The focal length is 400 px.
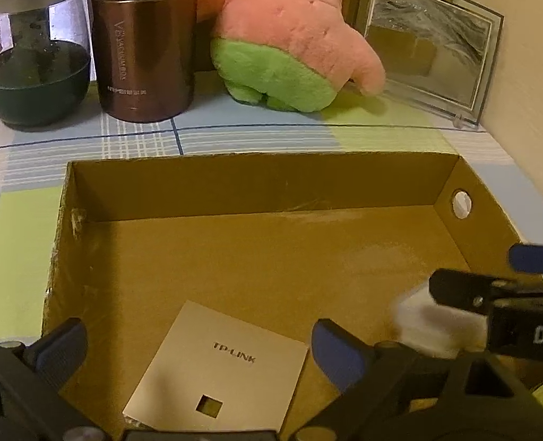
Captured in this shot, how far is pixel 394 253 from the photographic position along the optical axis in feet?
1.06

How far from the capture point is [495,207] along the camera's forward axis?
29.8 centimetres

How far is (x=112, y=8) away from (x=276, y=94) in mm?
193

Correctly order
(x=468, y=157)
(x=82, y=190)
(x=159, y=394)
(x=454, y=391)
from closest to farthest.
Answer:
(x=454, y=391) → (x=159, y=394) → (x=82, y=190) → (x=468, y=157)

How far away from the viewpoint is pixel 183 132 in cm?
39.0

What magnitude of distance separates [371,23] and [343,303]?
0.38 metres

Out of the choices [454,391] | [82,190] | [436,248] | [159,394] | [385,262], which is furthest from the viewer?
[436,248]

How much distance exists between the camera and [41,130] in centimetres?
35.4

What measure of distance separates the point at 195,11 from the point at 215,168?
19.8 cm

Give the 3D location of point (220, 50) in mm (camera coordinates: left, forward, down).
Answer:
(50, 394, -182)

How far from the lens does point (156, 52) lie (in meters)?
0.35

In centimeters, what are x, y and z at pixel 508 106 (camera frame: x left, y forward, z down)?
(-35.6, 49.2, -16.3)

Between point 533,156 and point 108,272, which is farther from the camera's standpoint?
point 533,156

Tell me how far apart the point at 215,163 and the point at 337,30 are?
224 mm

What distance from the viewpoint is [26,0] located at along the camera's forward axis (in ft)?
0.88

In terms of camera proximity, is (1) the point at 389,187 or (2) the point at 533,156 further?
(2) the point at 533,156

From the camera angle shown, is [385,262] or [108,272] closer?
[108,272]

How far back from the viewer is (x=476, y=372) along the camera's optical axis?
0.09 meters

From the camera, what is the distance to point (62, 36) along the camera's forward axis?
1.072ft

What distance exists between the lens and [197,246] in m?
0.29

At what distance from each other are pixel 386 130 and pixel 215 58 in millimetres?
217

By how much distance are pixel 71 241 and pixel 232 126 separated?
0.758ft

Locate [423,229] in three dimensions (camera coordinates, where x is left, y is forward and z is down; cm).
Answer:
(-14.3, 35.1, 0.8)
